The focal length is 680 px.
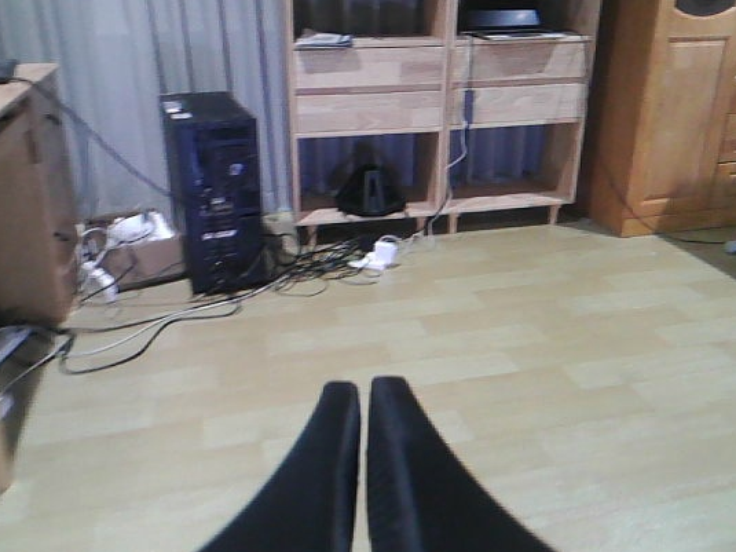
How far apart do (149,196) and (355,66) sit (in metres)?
1.041

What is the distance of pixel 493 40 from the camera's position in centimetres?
245.1

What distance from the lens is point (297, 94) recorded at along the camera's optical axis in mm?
2394

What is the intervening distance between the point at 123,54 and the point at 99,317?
1062 mm

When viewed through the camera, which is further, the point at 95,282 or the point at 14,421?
the point at 95,282

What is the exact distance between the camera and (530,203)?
111.42 inches

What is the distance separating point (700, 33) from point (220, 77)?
5.921 ft

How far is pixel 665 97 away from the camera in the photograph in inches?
100.11

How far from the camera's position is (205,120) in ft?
6.762

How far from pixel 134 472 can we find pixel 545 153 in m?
2.220

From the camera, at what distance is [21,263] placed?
2.023m

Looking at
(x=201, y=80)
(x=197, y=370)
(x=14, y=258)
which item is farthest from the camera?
(x=201, y=80)

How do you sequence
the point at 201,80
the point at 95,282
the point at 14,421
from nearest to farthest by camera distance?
the point at 14,421 < the point at 95,282 < the point at 201,80

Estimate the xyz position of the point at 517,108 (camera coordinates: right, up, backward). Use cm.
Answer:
(57.3, 64.2, -259.9)

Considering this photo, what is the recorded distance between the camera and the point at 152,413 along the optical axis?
168.8 centimetres

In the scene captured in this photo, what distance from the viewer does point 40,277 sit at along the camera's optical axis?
2.051 meters

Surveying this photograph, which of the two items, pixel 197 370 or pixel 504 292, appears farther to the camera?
pixel 504 292

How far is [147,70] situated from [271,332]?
1243 millimetres

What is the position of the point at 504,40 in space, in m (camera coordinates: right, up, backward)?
(0.492, 0.850, -2.453)

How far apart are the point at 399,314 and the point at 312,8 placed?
4.221 ft

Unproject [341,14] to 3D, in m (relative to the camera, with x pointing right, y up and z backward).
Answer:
(-0.103, 1.025, -2.654)

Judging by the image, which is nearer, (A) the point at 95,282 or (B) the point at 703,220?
(A) the point at 95,282

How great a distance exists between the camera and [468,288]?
7.665 feet
